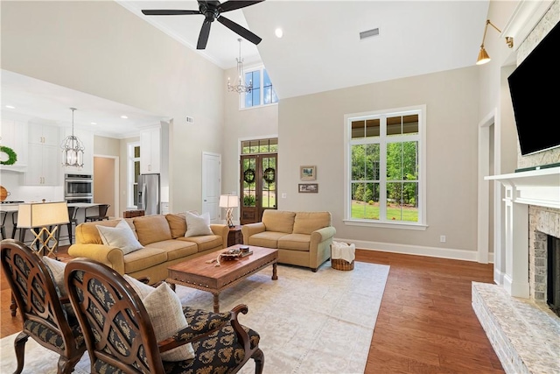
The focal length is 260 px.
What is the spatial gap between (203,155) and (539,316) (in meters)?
7.08

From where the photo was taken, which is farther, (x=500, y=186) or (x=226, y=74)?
(x=226, y=74)

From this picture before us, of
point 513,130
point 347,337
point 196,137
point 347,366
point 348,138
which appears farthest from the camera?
point 196,137

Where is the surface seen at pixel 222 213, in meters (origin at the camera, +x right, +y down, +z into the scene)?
(-1.83, 0.84, 8.16)

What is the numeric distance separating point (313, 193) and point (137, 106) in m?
4.27

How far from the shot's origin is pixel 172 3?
5234 millimetres

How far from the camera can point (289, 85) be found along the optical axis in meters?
6.03

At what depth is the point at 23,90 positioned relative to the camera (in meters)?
4.41

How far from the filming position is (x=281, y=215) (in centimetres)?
485

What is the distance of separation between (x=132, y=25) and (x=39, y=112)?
112 inches

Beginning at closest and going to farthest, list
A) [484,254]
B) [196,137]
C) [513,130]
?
1. [513,130]
2. [484,254]
3. [196,137]

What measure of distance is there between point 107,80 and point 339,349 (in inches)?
226

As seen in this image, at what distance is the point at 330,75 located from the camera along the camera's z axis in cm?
556

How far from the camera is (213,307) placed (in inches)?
100

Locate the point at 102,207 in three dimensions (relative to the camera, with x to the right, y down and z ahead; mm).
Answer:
(-4382, 498, 6336)

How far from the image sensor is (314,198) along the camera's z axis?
5973 mm

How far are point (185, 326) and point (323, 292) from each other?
229 cm

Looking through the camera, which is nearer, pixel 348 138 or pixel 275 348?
pixel 275 348

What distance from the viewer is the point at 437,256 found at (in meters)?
4.80

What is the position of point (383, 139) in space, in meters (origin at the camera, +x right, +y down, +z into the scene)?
(2.18, -0.99, 5.38)

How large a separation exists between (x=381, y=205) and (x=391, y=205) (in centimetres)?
20

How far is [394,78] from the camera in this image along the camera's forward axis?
17.0ft

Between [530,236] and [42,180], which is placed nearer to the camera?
[530,236]
